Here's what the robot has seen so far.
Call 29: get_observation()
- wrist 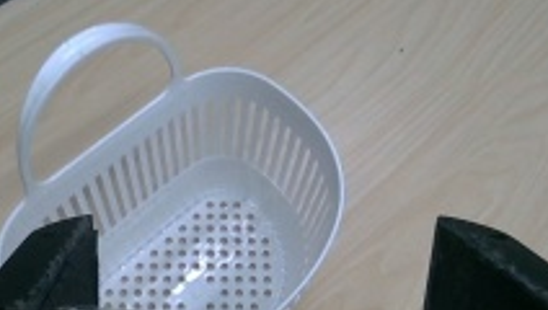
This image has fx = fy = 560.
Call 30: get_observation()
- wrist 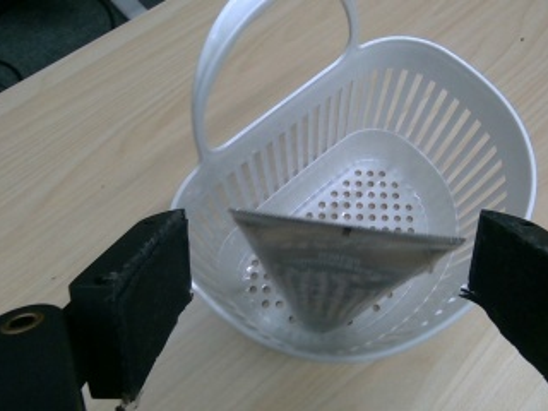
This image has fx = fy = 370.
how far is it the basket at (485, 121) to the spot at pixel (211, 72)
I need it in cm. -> approximately 13.3 centimeters
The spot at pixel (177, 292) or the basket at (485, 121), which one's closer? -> the spot at pixel (177, 292)
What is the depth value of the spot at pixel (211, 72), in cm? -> approximately 12.5 centimeters
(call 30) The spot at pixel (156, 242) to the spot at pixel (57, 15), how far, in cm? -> approximately 154.4 centimeters
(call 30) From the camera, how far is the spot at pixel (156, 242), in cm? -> approximately 8.3 centimeters
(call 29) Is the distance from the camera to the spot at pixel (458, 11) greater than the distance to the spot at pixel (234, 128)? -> yes
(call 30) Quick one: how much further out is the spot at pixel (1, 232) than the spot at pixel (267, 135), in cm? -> approximately 8.8 centimeters
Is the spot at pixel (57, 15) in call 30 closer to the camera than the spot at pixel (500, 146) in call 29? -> no
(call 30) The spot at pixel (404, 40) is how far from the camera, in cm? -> approximately 18.0 centimeters
